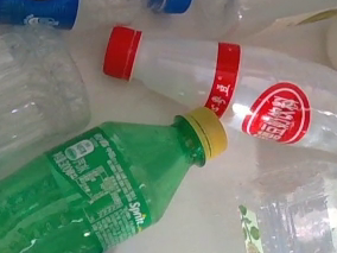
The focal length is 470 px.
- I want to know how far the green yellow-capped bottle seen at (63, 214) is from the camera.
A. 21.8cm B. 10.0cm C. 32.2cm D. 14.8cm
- A.
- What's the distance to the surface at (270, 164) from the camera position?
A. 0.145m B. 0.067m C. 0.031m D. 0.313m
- D.
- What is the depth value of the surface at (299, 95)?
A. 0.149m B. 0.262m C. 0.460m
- B.
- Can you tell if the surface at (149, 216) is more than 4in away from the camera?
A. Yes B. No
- A.
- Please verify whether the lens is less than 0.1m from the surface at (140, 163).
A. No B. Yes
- A.
